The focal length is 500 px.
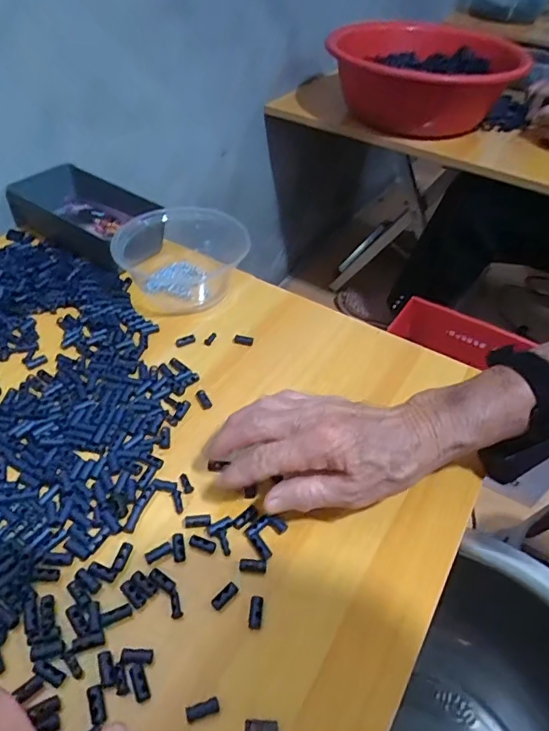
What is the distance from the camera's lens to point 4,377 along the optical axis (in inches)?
17.33

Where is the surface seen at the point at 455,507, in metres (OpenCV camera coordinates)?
(0.135, 0.107, 0.371)

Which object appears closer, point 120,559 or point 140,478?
point 120,559

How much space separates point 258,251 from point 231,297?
894 millimetres

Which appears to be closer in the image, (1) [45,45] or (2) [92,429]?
(2) [92,429]

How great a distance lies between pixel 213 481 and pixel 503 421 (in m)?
0.214

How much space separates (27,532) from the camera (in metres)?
0.342

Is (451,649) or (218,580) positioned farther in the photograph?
(451,649)

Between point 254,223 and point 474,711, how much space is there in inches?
43.94

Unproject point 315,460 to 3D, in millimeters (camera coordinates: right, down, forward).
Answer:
(27, 62, 320)

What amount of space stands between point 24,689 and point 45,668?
1.3 centimetres

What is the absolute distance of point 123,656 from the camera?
11.55 inches

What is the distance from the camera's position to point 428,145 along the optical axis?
0.843 metres

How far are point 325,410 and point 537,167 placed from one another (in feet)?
2.504

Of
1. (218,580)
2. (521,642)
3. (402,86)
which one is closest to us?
(218,580)

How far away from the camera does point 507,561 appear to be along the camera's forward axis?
1.158 ft

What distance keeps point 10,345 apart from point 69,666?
0.295 meters

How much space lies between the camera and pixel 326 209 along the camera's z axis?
1286 millimetres

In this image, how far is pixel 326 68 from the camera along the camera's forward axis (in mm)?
1005

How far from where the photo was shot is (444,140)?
844 mm

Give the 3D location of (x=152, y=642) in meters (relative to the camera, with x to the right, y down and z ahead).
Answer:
(-0.074, 0.169, 0.303)

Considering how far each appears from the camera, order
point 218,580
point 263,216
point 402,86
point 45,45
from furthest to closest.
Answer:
point 263,216, point 402,86, point 45,45, point 218,580

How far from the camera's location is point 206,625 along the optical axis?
1.022 feet
